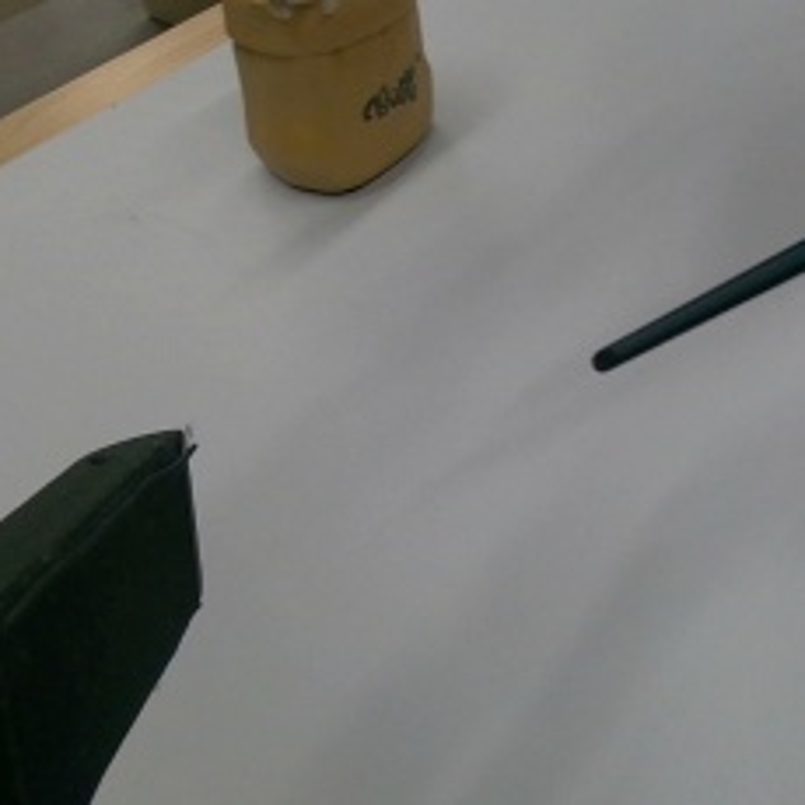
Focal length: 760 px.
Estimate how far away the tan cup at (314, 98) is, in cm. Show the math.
Actual span ≈ 7.9 cm
Endpoints: (243, 98), (432, 98)
Span in the image = 432 − 243 = 189 px
Depth = focal length × actual span / span in the image = 760 × 7.9 / 189 = 31.8 cm
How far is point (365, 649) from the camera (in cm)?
19.8
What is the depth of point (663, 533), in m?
0.209
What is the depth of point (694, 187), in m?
0.301
